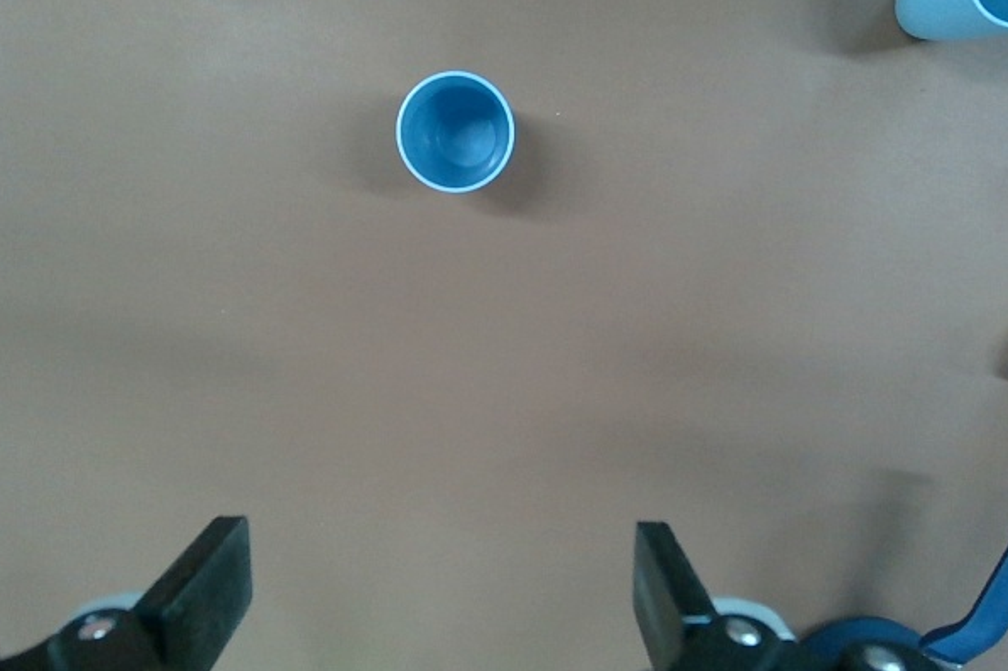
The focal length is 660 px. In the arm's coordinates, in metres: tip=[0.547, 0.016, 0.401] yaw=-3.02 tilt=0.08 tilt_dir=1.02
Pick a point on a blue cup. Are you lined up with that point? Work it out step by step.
Blue cup: pixel (455, 119)
Spot straight below the gripper: (498, 282)
Gap right in the picture: about -0.033 m
Gap up in the picture: about 0.135 m
Picture right, in the arm's axes = (cos(yaw), sin(yaw)) = (cos(-3.02), sin(-3.02)) = (-0.993, -0.121)
Picture up, in the arm's axes = (-sin(yaw), cos(yaw)) = (0.121, -0.993)
Move = gap right * picture right + gap up * picture up = -0.033 * (-0.993, -0.121) + 0.135 * (0.121, -0.993) = (0.049, -0.130) m
Target = tip + move = (0.547, 0.016) + (0.049, -0.130) = (0.596, -0.114) m
Length of the move = sqrt(0.049^2 + (-0.130)^2) = 0.139 m
Lined up (within 0.02 m)? 0.139 >= 0.02, so no
